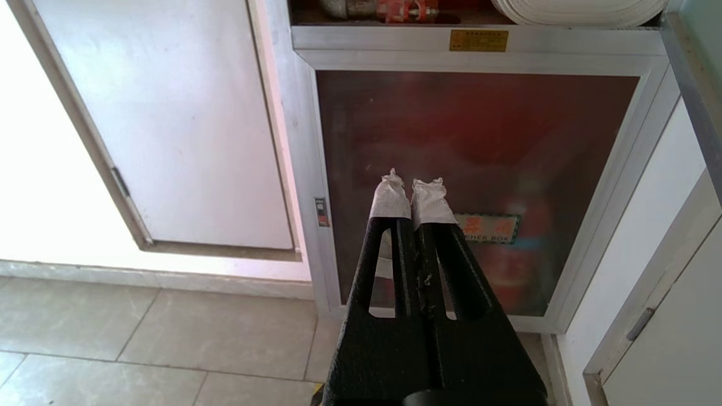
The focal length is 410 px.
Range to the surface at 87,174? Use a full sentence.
From where the picture was taken, the surface at 87,174 is about 122.9 cm away.

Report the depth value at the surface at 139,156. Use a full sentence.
The estimated depth of the surface at 139,156 from the camera is 119.7 cm.

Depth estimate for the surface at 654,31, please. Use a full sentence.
Seen from the camera, the surface at 654,31 lies at a depth of 62.0 cm.

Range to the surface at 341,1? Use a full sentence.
The surface at 341,1 sits 73.4 cm from the camera.

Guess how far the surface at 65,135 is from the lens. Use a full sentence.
The camera's distance to the surface at 65,135 comes out to 115.1 cm.

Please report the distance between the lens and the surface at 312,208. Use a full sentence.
The surface at 312,208 sits 94.8 cm from the camera.

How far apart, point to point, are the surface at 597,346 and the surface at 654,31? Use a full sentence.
distance from the surface at 597,346 to the surface at 654,31 is roughly 66.1 cm

